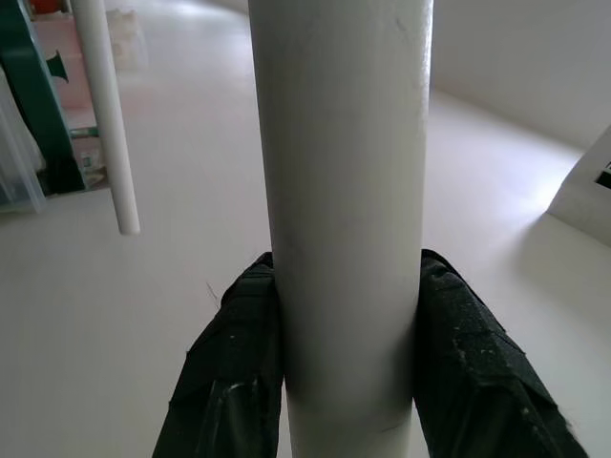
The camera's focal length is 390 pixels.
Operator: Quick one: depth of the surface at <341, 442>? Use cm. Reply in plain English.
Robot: The range from the camera to the surface at <341, 442> is 7.8 cm.
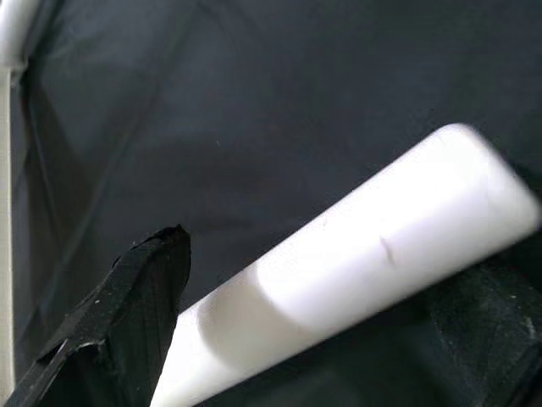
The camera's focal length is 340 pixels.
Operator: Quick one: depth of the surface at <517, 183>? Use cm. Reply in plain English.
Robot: The range from the camera to the surface at <517, 183> is 6.4 cm.
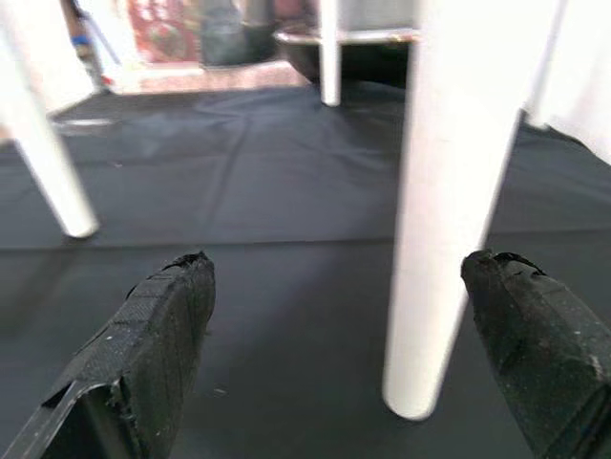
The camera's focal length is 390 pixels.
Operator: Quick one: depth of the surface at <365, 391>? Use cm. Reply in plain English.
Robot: The range from the camera to the surface at <365, 391> is 18.7 cm.
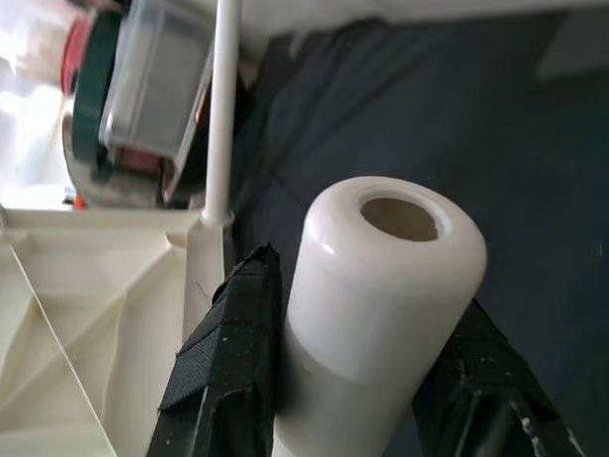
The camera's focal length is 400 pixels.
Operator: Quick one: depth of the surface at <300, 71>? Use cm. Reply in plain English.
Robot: The range from the camera to the surface at <300, 71> is 40.2 cm.
